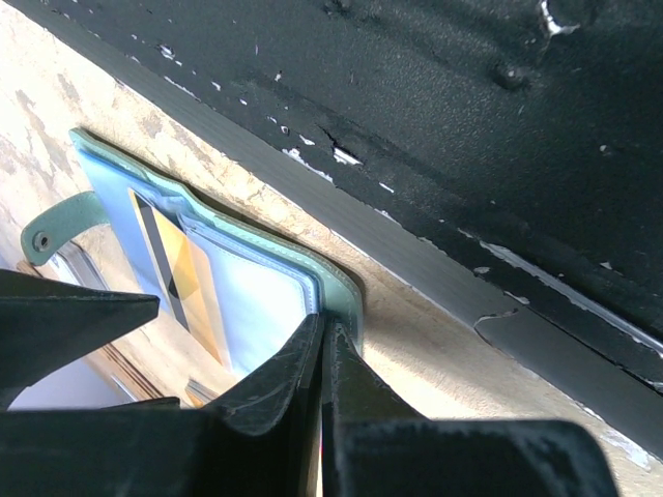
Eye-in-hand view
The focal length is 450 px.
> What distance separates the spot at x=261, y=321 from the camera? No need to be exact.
17 cm
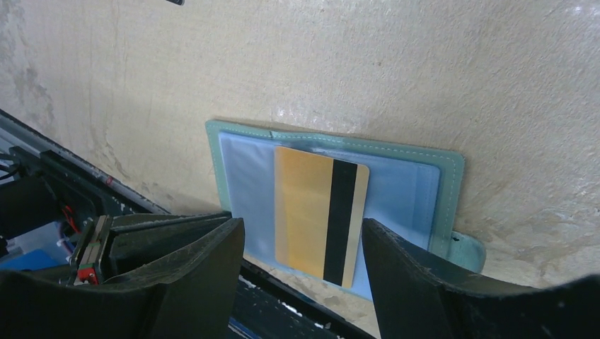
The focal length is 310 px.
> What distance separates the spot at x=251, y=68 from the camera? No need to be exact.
18 cm
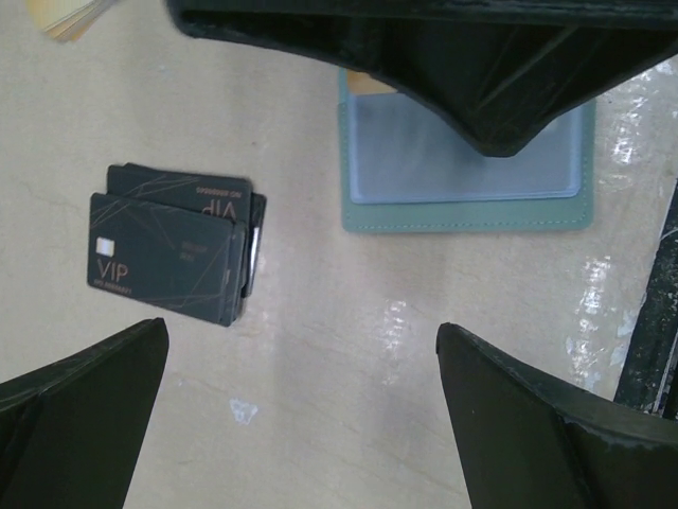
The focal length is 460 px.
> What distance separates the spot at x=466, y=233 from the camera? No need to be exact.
21 cm
